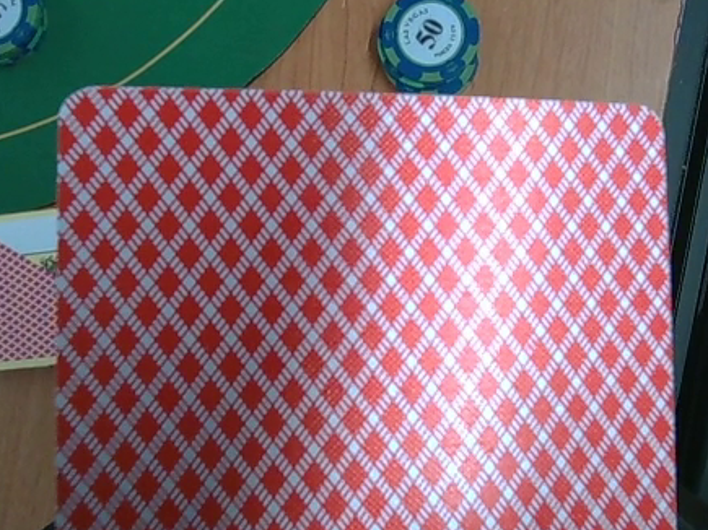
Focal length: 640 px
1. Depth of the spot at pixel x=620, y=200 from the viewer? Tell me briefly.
Around 6.8 centimeters.
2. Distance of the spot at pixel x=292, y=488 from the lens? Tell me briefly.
6.2 centimeters.
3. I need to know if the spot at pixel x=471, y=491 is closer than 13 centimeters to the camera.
yep
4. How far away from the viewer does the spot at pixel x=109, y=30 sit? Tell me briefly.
It's 28.7 centimeters away.
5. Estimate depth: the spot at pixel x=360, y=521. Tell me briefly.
Depth: 6.2 centimeters.
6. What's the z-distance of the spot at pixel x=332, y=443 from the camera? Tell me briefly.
Roughly 6.3 centimeters.
